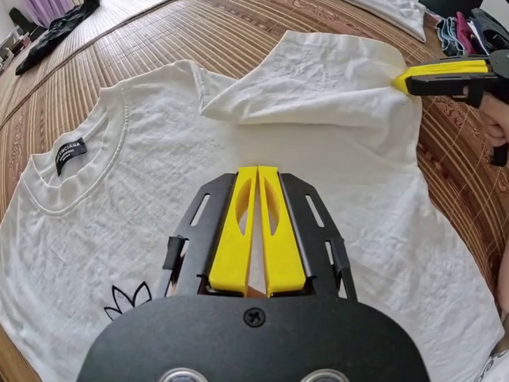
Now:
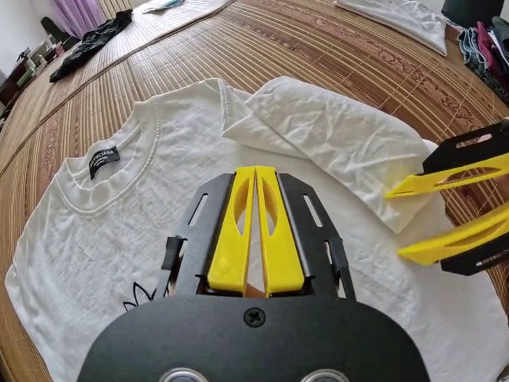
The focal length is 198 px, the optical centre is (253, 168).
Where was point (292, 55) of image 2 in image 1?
[268, 36]
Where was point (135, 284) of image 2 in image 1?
[113, 287]
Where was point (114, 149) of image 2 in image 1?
[80, 140]
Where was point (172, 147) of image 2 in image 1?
[142, 135]
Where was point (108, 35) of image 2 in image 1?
[75, 21]
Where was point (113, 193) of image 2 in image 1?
[82, 189]
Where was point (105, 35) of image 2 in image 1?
[72, 22]
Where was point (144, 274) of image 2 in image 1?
[122, 275]
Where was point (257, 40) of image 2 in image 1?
[231, 21]
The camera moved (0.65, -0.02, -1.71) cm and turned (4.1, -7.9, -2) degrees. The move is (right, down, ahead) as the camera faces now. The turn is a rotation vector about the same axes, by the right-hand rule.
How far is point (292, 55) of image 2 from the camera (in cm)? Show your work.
In image 1: (268, 36)
Lens distortion: too large to triangulate
Depth by eye ≈ 39.9 cm
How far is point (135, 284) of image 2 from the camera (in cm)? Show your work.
In image 1: (113, 287)
Lens distortion: too large to triangulate
Depth by eye ≈ 20.8 cm
